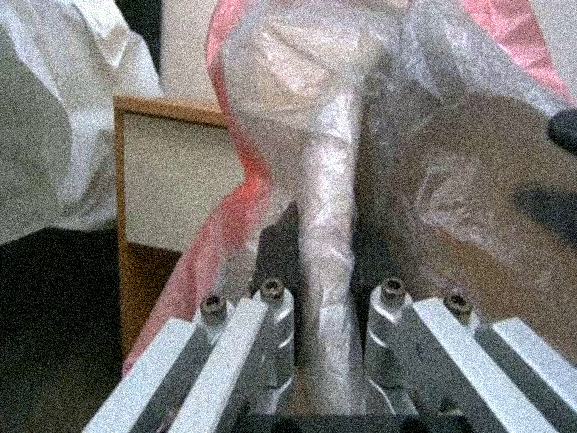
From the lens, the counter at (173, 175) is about 42 centimetres away.
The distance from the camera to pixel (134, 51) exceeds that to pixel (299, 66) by 49 centimetres.
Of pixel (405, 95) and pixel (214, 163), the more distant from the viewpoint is pixel (214, 163).
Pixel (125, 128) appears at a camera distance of 41 centimetres.
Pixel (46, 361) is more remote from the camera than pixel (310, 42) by 46 centimetres.
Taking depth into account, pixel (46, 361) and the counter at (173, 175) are 44 centimetres apart.
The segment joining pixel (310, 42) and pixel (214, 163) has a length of 31 centimetres.
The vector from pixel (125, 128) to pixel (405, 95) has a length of 40 centimetres.
